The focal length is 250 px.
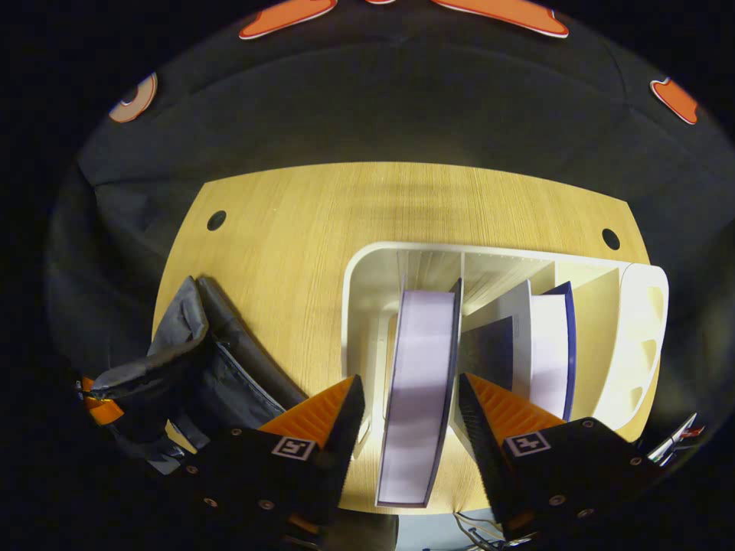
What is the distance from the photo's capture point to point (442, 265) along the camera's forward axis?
0.199 metres

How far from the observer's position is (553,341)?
0.307 ft

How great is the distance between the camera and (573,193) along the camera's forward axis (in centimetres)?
36.1

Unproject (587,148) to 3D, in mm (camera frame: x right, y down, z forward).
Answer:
(373, -266, 240)

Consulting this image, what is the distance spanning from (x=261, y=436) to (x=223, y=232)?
499 mm

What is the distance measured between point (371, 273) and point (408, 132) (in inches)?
11.94

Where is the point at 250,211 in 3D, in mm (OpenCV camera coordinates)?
(-248, -150, 458)

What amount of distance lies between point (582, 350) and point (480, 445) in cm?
20.9

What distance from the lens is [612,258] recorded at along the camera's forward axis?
298 millimetres

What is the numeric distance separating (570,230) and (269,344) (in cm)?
57.4

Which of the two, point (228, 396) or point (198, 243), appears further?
point (198, 243)

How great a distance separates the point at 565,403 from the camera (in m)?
0.079

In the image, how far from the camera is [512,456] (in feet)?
0.156

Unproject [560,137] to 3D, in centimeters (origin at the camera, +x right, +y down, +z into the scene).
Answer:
(30.3, -27.0, 24.7)

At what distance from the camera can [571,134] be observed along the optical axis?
22.7 centimetres

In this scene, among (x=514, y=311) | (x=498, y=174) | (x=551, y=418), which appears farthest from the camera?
(x=498, y=174)

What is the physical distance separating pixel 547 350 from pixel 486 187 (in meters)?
0.401

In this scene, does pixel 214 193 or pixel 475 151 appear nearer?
pixel 475 151

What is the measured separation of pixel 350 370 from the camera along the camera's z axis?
198 millimetres

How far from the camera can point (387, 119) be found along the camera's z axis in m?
0.316

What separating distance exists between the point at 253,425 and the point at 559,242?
616 mm

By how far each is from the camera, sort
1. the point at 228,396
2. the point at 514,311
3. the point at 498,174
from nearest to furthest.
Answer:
the point at 514,311, the point at 228,396, the point at 498,174

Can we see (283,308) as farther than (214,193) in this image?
No
